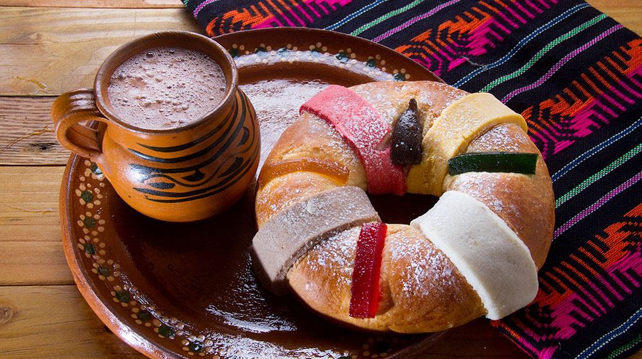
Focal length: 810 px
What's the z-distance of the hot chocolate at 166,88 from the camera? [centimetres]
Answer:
45.0 cm.
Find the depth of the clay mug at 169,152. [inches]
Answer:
17.4 in.
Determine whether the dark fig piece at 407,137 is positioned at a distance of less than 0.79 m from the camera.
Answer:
Yes.
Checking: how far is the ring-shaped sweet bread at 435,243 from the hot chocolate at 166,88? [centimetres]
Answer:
17.3 cm.
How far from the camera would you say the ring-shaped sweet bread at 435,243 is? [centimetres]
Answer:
45.9 cm.
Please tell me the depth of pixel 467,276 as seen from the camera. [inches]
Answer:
17.7 in.
